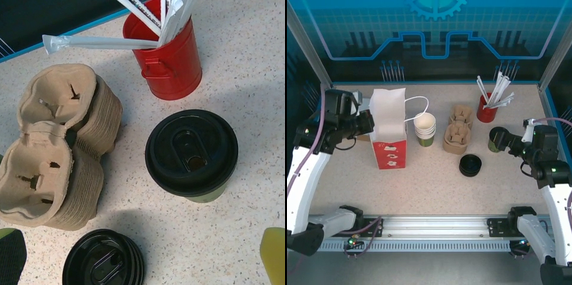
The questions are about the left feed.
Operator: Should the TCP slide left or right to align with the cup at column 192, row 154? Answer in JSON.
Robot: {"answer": "right"}
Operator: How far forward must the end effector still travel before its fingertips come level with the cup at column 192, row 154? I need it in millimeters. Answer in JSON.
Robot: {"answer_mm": 129}
